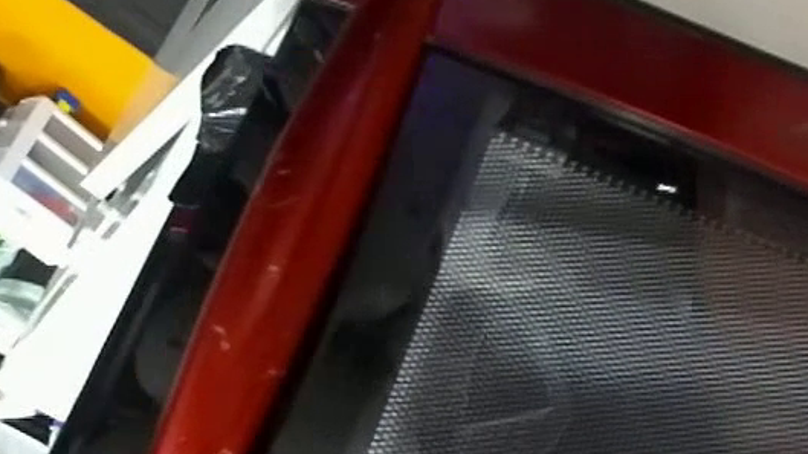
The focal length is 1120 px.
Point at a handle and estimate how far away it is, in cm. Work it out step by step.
Location: (326, 159)
Edge pixels: (224, 260), (324, 304)
Apparent span = sqrt((324 - 224)^2 + (304 - 260)^2) = 109 px
Real span: about 2.8 cm
Depth = focal length * real span / apparent span = 1120 * 2.8 / 109 = 28.8 cm
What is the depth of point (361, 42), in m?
0.314
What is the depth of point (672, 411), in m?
0.348
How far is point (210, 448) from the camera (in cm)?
27.4
